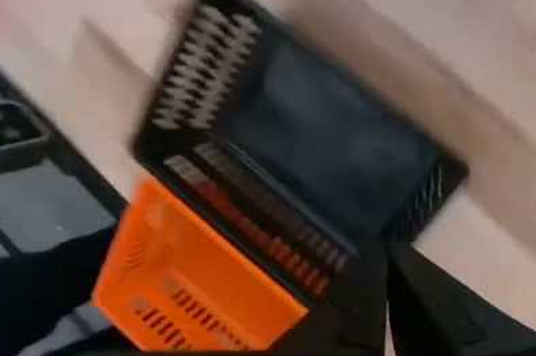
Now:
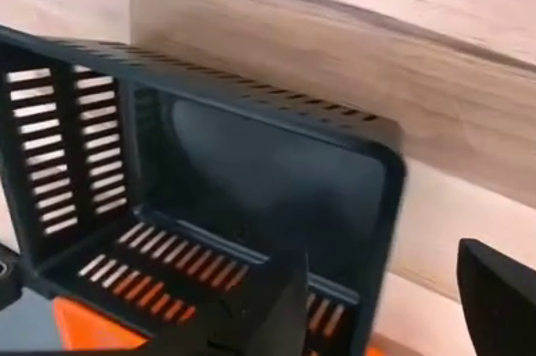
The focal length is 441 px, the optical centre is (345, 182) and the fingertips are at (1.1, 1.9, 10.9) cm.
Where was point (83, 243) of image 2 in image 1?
[174, 142]
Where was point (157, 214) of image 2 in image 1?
[227, 141]
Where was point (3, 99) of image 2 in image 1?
[188, 22]
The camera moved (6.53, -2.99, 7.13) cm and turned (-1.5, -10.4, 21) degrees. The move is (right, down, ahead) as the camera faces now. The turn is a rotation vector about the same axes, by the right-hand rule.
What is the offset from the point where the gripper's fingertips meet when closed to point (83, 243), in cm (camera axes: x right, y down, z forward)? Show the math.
Same point in image 1: (174, 142)
Lens distortion: small
With the camera's turn undone = (174, 142) rotated by (1.5, 10.4, -21) degrees = (254, 180)
Disparity in x = 254 - 83 = 171 px
Pixels from centre = 254 - 345 = -91 px
Depth = (focal length * move right - pixels from centre * move ahead) / disparity = (441 * 6.53 - (-91) * 7.13) / 171 = (2879.73 - (-648.83)) / 171 = 3528.56 / 171 = 20.6 cm
Right of the camera ~ -12.4 cm
Down from the camera ~ 2.9 cm
From the fingertips = (right, down, depth) - fingertips = (-12.4, 2.9, 20.6) - (1.1, 1.9, 10.9) = (-13.5, 1.0, 9.7) cm
Between the fingers? no
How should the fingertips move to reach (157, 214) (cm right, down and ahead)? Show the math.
Same point in image 1: (227, 141)
Lens distortion: small
With the camera's turn undone = (227, 141) rotated by (1.5, 10.4, -21) degrees = (299, 161)
Disparity in x = 299 - 157 = 142 px
Pixels from centre = 299 - 345 = -46 px
Depth = (focal length * move right - pixels from centre * move ahead) / disparity = (441 * 6.53 - (-46) * 7.13) / 142 = (2879.73 - (-327.98)) / 142 = 3207.71 / 142 = 22.6 cm
Right of the camera = (x - centre x) * depth / focal length = (157 - 345) * 22.6 / 441 = -9.6 cm
Down from the camera = (y - centre y) * depth / focal length = (214 - 182) * 22.6 / 441 = 1.6 cm
From the fingertips = (right, down, depth) - fingertips = (-9.6, 1.6, 22.6) - (1.1, 1.9, 10.9) = (-10.7, -0.3, 11.7) cm
Between the fingers? no
